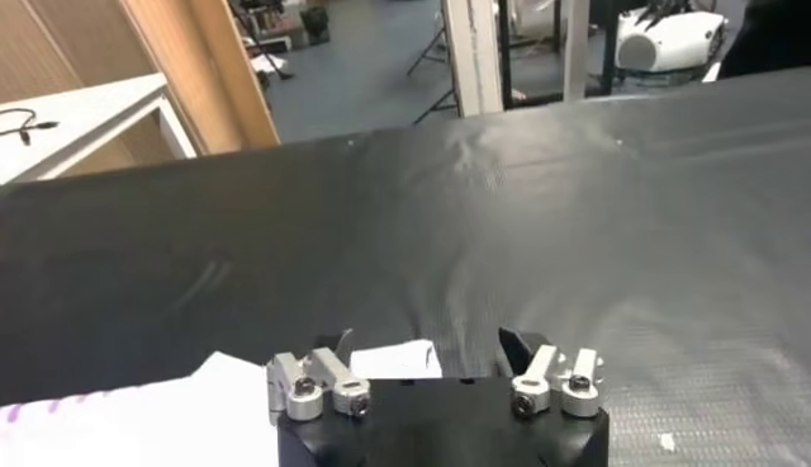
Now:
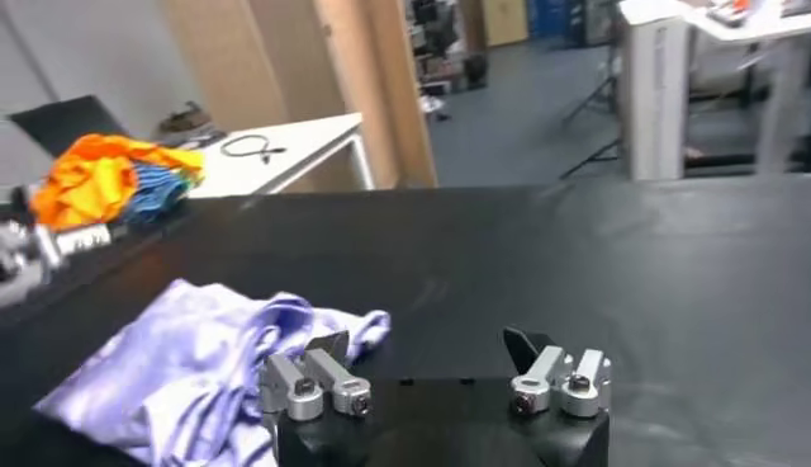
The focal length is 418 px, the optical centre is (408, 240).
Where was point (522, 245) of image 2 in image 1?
[323, 203]
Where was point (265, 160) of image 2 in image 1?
[26, 139]
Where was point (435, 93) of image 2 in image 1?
[276, 50]
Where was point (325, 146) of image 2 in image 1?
[117, 116]
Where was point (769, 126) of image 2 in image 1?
[569, 64]
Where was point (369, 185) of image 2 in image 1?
[186, 156]
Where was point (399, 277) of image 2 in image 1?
[181, 262]
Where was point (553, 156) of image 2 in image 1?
[399, 109]
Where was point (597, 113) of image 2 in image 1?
[436, 63]
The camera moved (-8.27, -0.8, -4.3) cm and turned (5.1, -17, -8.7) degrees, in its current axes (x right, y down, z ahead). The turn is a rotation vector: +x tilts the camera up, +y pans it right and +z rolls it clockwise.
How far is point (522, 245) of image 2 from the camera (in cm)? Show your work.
In image 1: (323, 203)
Lens distortion: small
Without the rotation = (323, 203) rotated by (-5.1, 17, 8.7) degrees = (452, 238)
Parallax in x = 452 − 522 = -70 px
Pixels from centre = 452 − 408 = 44 px
Depth = (focal length × move right − pixels from centre × move ahead) / parallax = (418 × (-8.27) − 44 × (-4.3)) / (-70) = (-3456.86 − (-189.2)) / (-70) = -3267.66 / (-70) = 46.7 cm
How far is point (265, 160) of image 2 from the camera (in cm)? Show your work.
In image 1: (26, 139)
Lens distortion: small
Without the rotation = (26, 139) rotated by (-5.1, 17, 8.7) degrees = (226, 155)
Parallax in x = 226 − 265 = -39 px
Pixels from centre = 226 − 408 = -182 px
Depth = (focal length × move right − pixels from centre × move ahead) / parallax = (418 × (-8.27) − (-182) × (-4.3)) / (-39) = (-3456.86 − 782.6) / (-39) = -4239.46 / (-39) = 108.7 cm
